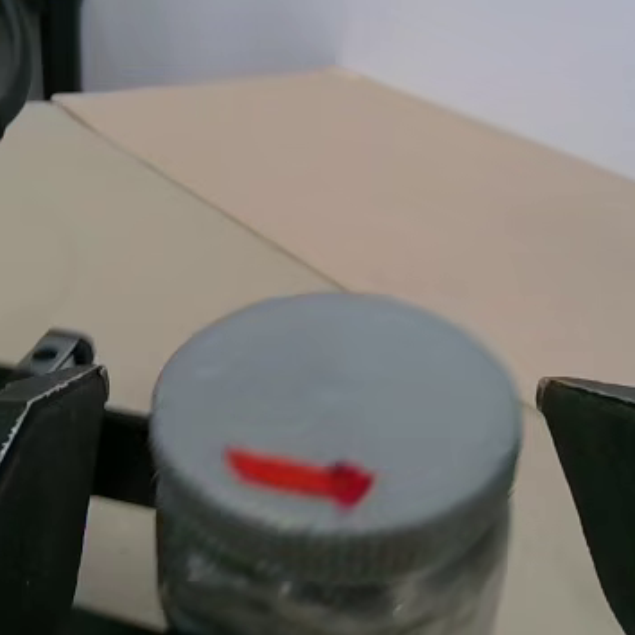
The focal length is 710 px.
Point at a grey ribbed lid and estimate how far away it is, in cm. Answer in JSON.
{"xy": [327, 377], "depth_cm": 9.3}
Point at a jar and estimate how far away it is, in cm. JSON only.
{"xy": [336, 431], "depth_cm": 8.6}
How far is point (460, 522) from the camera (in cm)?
8.3
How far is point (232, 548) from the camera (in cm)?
8.3
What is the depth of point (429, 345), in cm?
9.9
